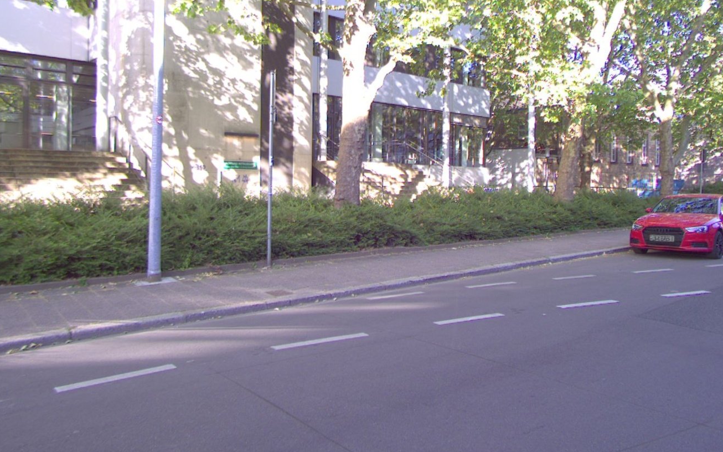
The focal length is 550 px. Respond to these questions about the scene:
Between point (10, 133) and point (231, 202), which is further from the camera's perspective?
point (10, 133)

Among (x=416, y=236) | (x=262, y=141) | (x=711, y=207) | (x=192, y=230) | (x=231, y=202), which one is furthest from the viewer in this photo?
(x=262, y=141)

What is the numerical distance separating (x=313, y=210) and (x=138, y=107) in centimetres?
809

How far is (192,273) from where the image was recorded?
8432mm

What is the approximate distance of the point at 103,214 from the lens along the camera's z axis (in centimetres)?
838

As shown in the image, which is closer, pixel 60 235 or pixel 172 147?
pixel 60 235

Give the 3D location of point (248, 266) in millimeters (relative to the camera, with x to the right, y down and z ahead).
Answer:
(-1878, 632, 9170)

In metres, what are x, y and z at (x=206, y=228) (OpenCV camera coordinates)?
(-2.59, 0.04, 9.13)

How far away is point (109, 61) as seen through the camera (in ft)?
55.7

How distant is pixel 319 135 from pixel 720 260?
44.7 feet

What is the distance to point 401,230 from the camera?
462 inches

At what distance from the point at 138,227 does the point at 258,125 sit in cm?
1016

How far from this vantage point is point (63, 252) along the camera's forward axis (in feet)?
24.3

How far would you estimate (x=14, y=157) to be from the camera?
14.0 metres

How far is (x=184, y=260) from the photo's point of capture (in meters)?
8.54

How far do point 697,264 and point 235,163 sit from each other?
1289 cm

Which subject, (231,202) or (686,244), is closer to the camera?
(231,202)

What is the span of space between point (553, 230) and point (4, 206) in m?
13.1

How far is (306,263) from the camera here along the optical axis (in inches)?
381

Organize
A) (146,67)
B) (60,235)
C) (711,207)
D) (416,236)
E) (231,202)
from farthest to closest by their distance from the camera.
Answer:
(146,67)
(711,207)
(416,236)
(231,202)
(60,235)

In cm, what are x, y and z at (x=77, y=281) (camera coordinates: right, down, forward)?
(-387, 73, 743)

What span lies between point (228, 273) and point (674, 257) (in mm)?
9550

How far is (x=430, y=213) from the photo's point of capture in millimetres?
12934
